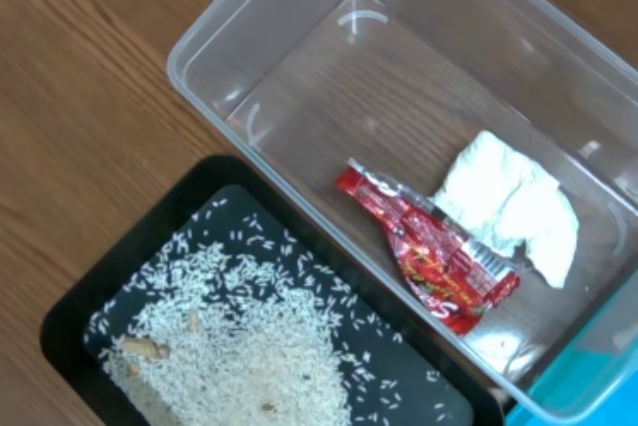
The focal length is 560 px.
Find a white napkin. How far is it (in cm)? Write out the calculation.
Pixel: (508, 207)
Edges: (451, 165), (576, 247)
Span in the image = sqrt((576 - 451)^2 + (247 - 165)^2) = 149 px
True span ≈ 10.1 cm
Depth = focal length * true span / span in the image = 560 * 10.1 / 149 = 38.0 cm
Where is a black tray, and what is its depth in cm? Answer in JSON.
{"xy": [96, 322], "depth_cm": 41.1}
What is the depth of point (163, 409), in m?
0.40
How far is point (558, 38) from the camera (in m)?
0.33
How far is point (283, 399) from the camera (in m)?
0.39
